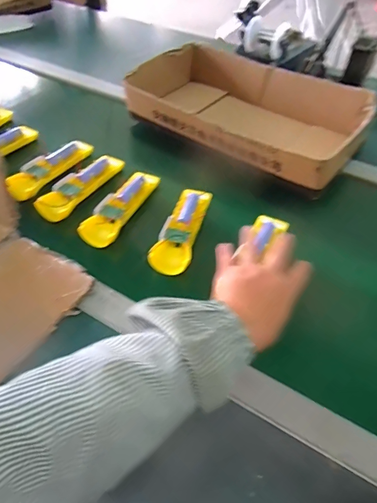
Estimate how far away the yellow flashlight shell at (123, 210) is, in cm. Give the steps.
Opposite edges: (151, 174), (87, 244)
Actual size: about 14.2 cm
Size in the image = sqrt((151 - 87)^2 + (244 - 174)^2) = 95 px
Focal length: about 390 px
Distance from the camera = focal length * actual size / size in the image = 390 * 14.2 / 95 = 58.3 cm
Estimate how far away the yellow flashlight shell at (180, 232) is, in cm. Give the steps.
Opposite edges: (206, 191), (160, 273)
Actual size: about 13.4 cm
Size in the image = sqrt((206 - 160)^2 + (273 - 191)^2) = 94 px
Distance from the camera = focal length * actual size / size in the image = 390 * 13.4 / 94 = 55.6 cm
